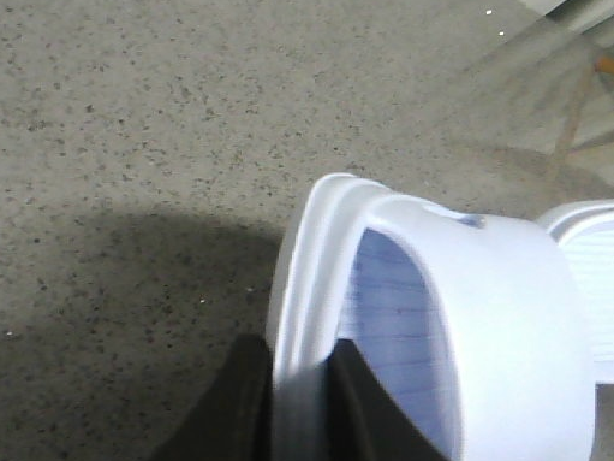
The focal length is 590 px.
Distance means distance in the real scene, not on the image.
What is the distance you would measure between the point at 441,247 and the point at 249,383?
2.37 inches

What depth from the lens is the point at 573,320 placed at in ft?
0.46

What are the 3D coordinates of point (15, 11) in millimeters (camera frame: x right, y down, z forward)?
(-119, -89, 239)

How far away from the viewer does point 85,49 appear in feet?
0.84

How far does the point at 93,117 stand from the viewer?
9.73 inches

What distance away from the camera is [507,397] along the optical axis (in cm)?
12.7

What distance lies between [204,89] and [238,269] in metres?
0.10

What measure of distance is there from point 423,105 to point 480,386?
0.36 m

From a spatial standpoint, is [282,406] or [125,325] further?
[125,325]

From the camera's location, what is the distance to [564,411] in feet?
0.44

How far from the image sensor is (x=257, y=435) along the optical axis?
0.285 feet

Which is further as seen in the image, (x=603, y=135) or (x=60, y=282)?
(x=603, y=135)

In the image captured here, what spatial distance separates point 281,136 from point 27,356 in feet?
0.59

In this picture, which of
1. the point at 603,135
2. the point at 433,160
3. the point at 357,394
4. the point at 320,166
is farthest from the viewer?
the point at 603,135

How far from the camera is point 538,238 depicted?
0.511ft

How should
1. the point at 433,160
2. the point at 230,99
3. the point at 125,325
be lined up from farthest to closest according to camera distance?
the point at 433,160, the point at 230,99, the point at 125,325

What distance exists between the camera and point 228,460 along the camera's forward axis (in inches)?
2.87

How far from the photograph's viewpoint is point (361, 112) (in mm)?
393

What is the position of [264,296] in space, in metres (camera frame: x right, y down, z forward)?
(-0.020, 0.031, 0.277)

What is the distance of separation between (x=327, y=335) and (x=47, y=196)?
0.513ft

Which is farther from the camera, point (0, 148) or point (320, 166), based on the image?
point (320, 166)

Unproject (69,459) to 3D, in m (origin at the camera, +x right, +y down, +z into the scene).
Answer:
(-0.077, 0.074, 0.195)

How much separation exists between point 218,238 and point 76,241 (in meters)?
0.07
